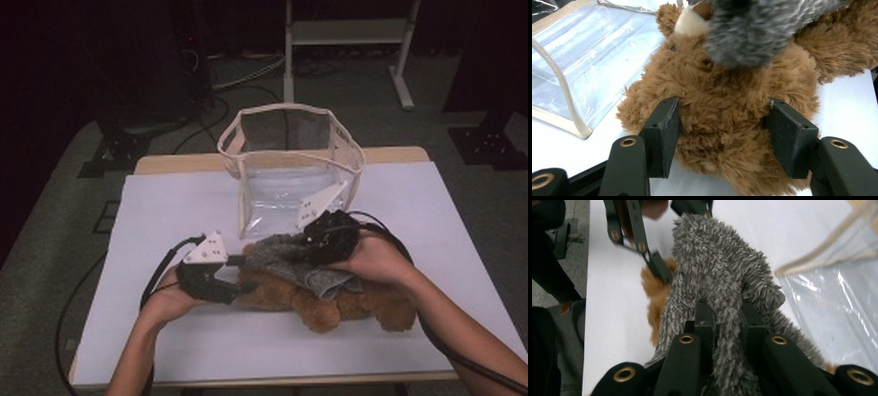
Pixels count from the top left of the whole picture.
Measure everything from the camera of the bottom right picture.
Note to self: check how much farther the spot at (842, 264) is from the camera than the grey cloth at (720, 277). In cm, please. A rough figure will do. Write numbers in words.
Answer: Twenty centimetres.
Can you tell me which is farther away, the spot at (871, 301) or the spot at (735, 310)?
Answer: The spot at (871, 301).
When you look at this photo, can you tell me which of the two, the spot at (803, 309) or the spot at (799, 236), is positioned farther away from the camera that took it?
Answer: The spot at (799, 236).
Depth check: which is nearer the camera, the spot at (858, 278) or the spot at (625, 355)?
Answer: The spot at (625, 355).
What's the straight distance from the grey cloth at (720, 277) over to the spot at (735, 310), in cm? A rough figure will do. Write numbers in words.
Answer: Two centimetres.
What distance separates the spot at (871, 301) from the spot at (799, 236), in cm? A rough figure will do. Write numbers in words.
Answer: Fifteen centimetres.
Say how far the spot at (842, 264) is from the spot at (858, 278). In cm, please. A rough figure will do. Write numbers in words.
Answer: Three centimetres.
